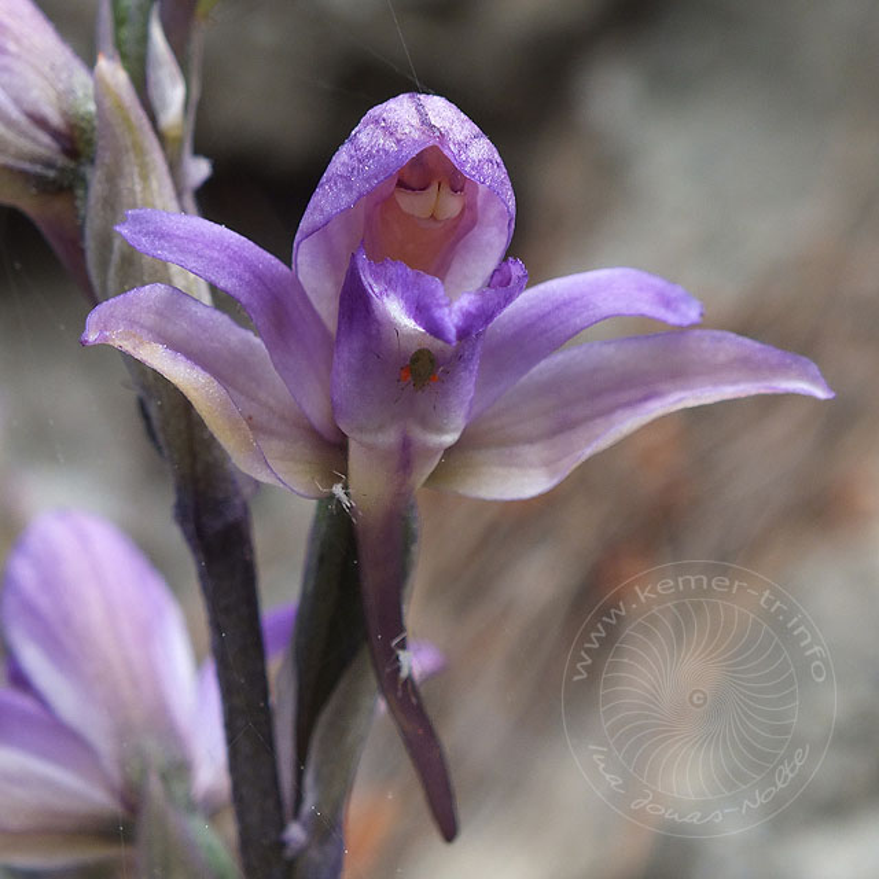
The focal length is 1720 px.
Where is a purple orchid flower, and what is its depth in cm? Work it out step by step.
Position in the image: (418, 353)
Edges: (105, 304), (824, 397)
Apparent size = sqrt((824 - 105)^2 + (397 - 304)^2) = 725 px
True size ≈ 3.9 cm
Depth = focal length * true size / apparent size = 1720 * 3.9 / 725 = 9.3 cm
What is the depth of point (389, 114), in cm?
9.1
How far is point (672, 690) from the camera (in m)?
0.107
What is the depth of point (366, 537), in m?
0.096
